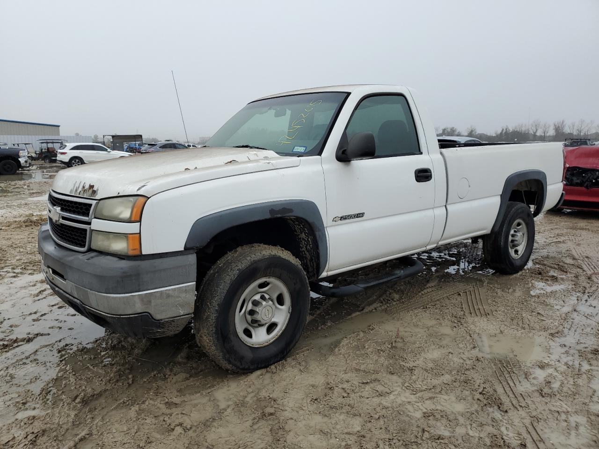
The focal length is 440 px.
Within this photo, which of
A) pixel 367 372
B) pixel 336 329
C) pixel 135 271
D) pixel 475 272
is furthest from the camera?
pixel 475 272

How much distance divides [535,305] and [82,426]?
152 inches

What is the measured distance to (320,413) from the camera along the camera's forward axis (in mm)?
2514

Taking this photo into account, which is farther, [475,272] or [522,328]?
[475,272]

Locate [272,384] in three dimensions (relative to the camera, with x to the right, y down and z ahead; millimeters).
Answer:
(-175, 1022, 2820)

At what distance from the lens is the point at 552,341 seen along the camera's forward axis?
11.2 feet

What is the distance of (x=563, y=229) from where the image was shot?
7.72 meters

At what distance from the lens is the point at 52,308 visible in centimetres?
411

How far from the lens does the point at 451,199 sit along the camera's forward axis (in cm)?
402

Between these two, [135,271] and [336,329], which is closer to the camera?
[135,271]

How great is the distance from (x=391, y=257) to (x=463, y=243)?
3.46 m

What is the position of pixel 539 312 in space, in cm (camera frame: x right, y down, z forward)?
(218, 80, 399)

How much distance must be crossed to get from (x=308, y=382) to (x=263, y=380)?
0.30 m

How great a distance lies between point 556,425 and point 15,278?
5.26m

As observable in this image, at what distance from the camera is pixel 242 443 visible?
2285mm

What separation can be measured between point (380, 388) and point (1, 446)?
2101 mm

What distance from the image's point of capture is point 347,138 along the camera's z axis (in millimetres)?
3330

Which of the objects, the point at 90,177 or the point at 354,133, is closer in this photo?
the point at 90,177

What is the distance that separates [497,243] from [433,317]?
141 cm

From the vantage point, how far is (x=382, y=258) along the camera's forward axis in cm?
362

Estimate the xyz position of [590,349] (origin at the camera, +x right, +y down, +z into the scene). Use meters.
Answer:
(2.17, 0.93, 3.28)

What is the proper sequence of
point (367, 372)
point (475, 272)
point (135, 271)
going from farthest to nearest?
point (475, 272) → point (367, 372) → point (135, 271)

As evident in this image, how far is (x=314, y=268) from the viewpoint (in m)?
3.23
